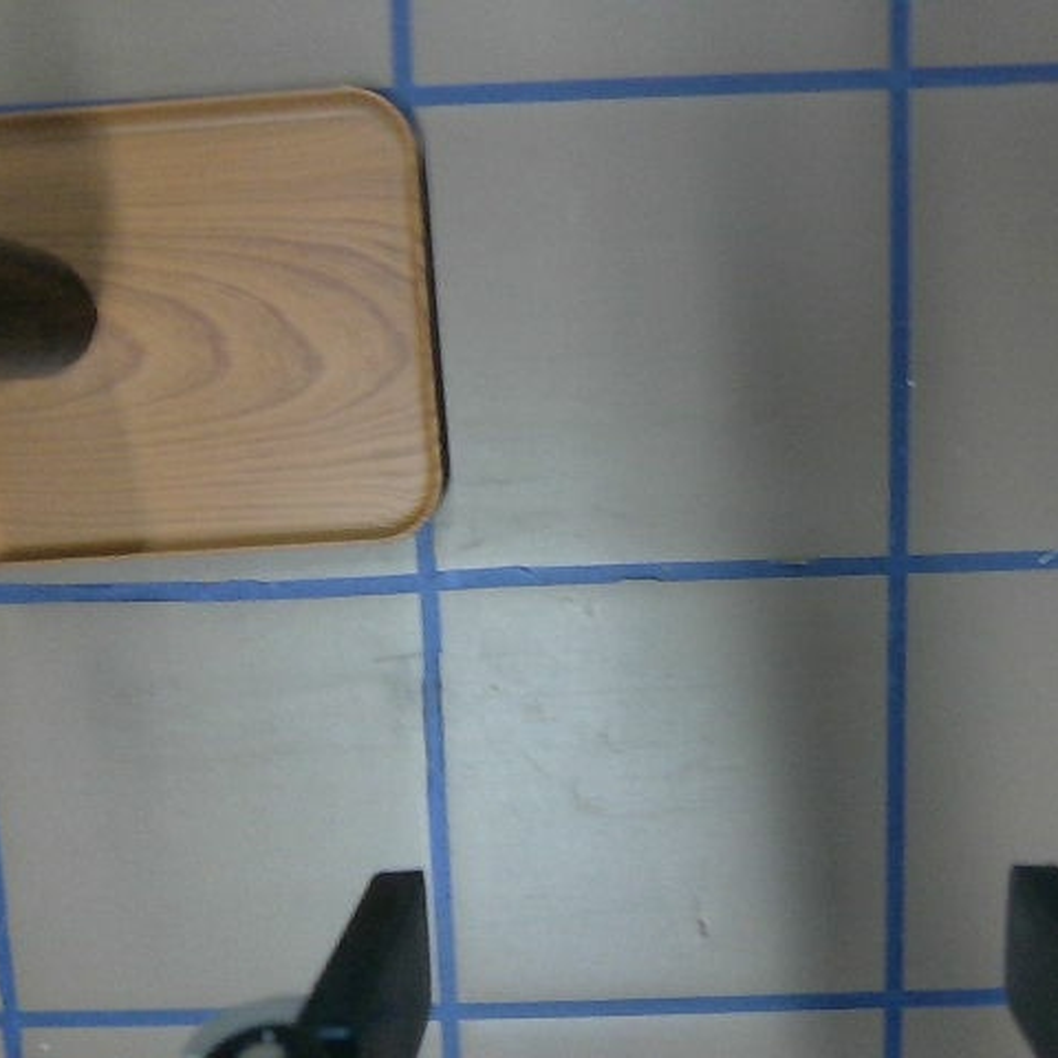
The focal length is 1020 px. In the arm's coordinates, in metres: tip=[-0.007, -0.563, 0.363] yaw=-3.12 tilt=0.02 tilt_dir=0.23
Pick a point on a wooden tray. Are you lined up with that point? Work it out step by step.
Wooden tray: pixel (252, 402)
Spot straight below the gripper: (667, 567)
Error right in the image ≈ -0.208 m
Error up in the image ≈ 0.088 m
Image right, in the arm's axes = (cos(yaw), sin(yaw)) = (cos(-3.12), sin(-3.12)) = (-1.000, -0.022)
Image up, in the arm's axes = (-sin(yaw), cos(yaw)) = (0.022, -1.000)
Move = error right × image right + error up × image up = -0.208 × (-1.000, -0.022) + 0.088 × (0.022, -1.000) = (0.210, -0.083) m
Target = tip + move = (-0.007, -0.563) + (0.210, -0.083) = (0.203, -0.646) m
Length of the move = √(0.210² + (-0.083)²) = 0.226 m
Lined up (within 0.02 m)? 0.226 ≥ 0.02, so no
